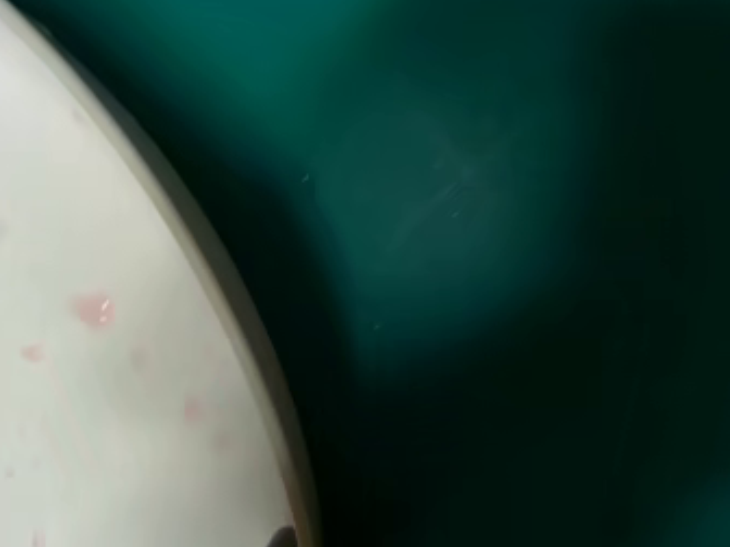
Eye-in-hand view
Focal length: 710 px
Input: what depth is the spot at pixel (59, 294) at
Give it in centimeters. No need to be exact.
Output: 10 centimetres
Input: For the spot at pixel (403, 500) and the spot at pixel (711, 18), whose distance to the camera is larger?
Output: the spot at pixel (403, 500)
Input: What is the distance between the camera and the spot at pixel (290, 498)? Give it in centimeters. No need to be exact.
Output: 9 centimetres
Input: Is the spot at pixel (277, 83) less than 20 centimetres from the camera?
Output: yep
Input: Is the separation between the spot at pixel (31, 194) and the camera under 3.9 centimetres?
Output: nope
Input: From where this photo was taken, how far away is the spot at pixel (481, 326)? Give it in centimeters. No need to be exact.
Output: 9 centimetres
